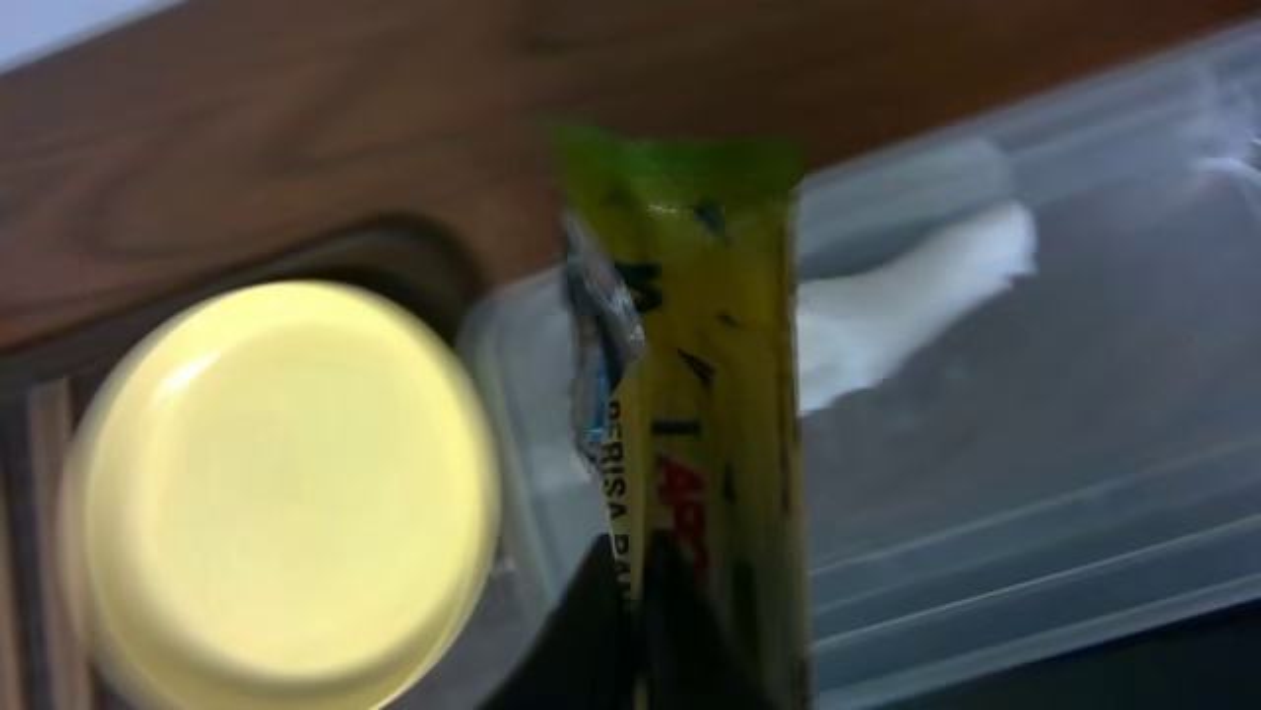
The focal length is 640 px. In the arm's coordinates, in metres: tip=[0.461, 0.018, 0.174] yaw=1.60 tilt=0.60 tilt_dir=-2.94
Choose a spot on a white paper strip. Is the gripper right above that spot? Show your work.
White paper strip: pixel (905, 302)
Where the gripper would land: (673, 505)
Offset right in the picture ~ 0.092 m
Offset up in the picture ~ 0.080 m
Picture right, in the arm's axes = (cos(yaw), sin(yaw)) = (cos(1.60), sin(1.60)) = (-0.029, 1.000)
Picture up, in the arm's axes = (-sin(yaw), cos(yaw)) = (-1.000, -0.029)
Move = offset right * picture right + offset up * picture up = 0.092 * (-0.029, 1.000) + 0.080 * (-1.000, -0.029) = (-0.083, 0.090) m
Goal = tip + move = (0.461, 0.018) + (-0.083, 0.090) = (0.378, 0.108) m
Length of the move = sqrt((-0.083)**2 + 0.090**2) = 0.122 m
Lined up (within 0.02 m)? 0.122 >= 0.02, so no
